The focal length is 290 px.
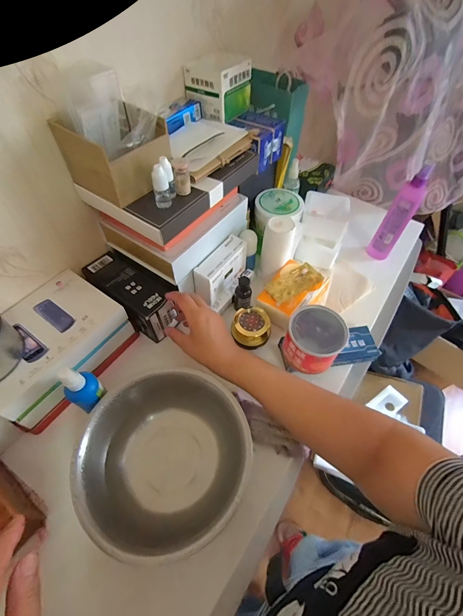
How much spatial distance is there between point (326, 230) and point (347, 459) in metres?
0.413

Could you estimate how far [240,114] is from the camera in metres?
0.531

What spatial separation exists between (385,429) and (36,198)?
1.706ft

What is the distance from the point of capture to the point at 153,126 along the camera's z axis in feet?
1.212

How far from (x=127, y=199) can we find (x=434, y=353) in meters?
1.357

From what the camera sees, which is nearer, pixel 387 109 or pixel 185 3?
pixel 185 3

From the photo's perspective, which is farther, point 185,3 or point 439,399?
point 439,399

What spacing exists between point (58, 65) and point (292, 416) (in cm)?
49.9

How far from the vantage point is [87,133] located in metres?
0.358

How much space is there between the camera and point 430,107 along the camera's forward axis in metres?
0.536

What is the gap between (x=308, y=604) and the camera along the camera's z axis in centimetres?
31.7

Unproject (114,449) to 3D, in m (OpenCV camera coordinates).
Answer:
(-0.156, 0.189, 0.394)

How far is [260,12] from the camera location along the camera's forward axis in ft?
1.941

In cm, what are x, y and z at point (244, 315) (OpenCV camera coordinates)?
(2.2, 1.2, 49.3)

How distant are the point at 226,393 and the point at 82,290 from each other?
10.38 inches

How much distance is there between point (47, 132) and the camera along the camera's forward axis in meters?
0.356

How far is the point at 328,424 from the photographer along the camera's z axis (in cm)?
36.8

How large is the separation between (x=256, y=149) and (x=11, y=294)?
43.5cm

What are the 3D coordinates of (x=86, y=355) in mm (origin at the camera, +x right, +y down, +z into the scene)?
(-194, 64, 394)

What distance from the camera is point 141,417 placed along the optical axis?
1.356 ft

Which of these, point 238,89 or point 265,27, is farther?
point 265,27

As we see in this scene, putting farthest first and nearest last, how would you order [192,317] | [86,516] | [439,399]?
[439,399], [192,317], [86,516]

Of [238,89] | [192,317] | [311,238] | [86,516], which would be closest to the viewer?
[86,516]
